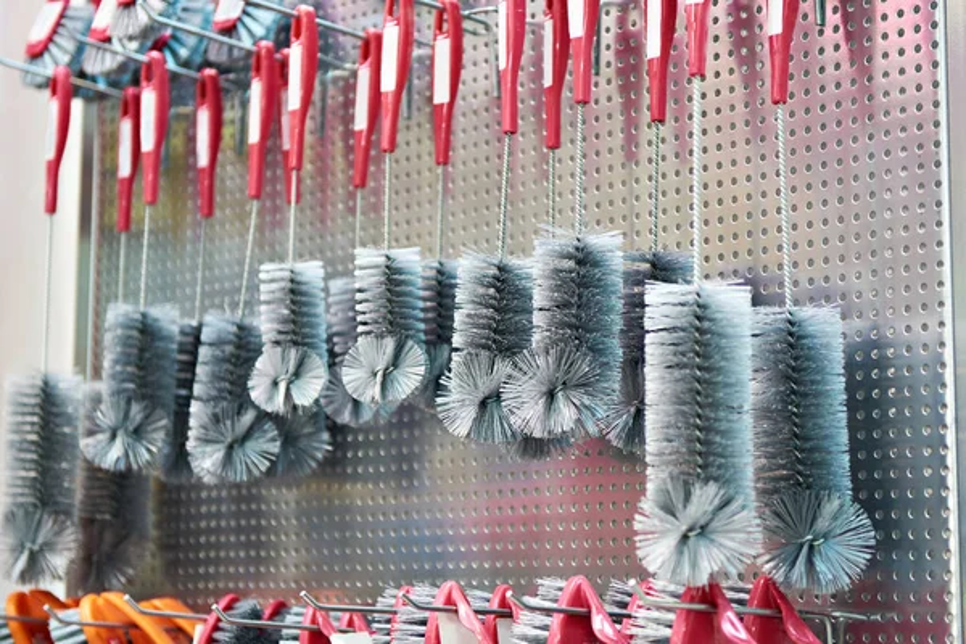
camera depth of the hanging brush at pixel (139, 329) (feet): 6
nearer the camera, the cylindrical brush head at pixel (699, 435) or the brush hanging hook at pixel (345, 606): cylindrical brush head
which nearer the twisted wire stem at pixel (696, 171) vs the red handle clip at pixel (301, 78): twisted wire stem
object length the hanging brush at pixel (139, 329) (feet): 1
